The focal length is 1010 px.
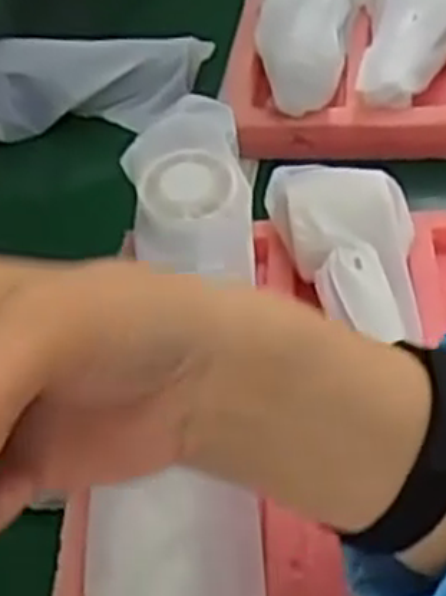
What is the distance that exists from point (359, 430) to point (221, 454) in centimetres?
4.4

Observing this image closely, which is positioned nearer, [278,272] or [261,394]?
[261,394]

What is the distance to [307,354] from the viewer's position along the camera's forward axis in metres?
0.296

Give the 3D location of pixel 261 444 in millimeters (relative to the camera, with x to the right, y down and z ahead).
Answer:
(12, 44, 300)

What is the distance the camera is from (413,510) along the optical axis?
328mm

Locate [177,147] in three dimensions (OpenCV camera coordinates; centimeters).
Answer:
(-2.4, -8.3, 57.2)

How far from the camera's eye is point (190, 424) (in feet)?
0.944

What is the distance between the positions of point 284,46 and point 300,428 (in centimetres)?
42.5

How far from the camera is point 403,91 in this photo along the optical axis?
681 mm

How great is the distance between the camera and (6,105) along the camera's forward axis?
2.435ft

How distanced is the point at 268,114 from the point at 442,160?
12.3 centimetres

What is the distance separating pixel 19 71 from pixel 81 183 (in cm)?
9.6

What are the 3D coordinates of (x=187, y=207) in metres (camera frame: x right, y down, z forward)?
(-0.018, -0.047, 0.544)

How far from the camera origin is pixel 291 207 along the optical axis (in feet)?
1.797

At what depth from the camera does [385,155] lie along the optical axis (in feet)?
2.286

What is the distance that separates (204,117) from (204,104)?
1.0 cm

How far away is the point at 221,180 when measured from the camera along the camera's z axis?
21.84 inches

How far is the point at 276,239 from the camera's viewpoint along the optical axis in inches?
22.83

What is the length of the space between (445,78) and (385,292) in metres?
0.277
